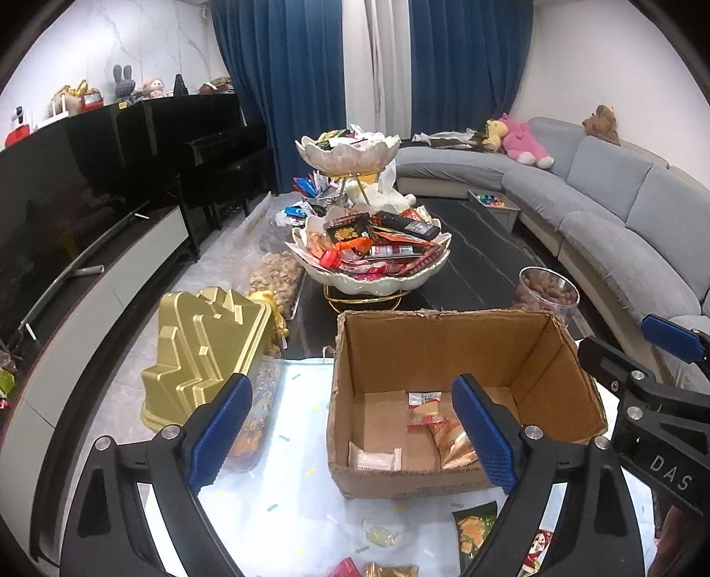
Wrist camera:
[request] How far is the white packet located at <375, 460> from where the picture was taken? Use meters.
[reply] 0.249 m.
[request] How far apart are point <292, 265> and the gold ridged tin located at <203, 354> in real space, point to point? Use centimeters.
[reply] I get 35.0 cm.
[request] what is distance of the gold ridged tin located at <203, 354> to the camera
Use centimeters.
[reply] Estimated at 23.5 cm.
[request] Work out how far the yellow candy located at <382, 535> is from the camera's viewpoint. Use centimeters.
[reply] Maybe 20.2 cm.
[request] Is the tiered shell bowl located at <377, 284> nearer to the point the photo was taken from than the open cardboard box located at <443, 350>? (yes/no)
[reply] No.
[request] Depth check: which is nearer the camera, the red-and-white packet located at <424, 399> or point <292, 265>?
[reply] The red-and-white packet located at <424, 399> is closer to the camera.
